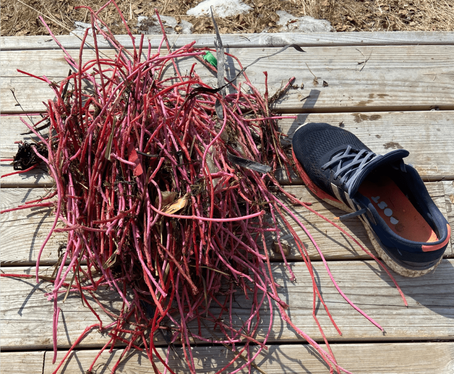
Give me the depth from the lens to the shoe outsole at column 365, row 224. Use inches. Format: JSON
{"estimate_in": 27.9}
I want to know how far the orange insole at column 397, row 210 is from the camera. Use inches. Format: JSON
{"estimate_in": 27.9}
